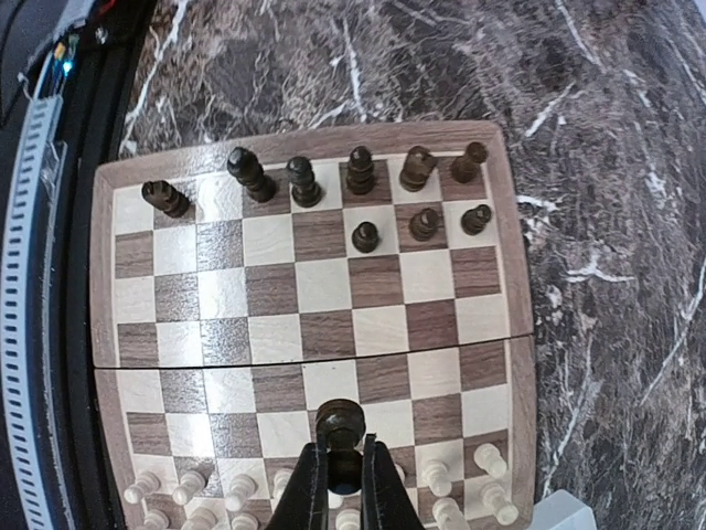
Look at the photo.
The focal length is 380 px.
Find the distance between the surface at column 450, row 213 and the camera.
That's 22.3 cm.

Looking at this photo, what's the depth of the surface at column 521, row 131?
That's 25.7 cm.

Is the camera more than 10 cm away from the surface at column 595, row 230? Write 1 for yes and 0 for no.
1

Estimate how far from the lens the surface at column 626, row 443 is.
22.8 cm from the camera.

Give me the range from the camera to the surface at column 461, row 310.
21.6 cm.

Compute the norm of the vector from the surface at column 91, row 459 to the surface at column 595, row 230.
Approximately 43.5 cm.

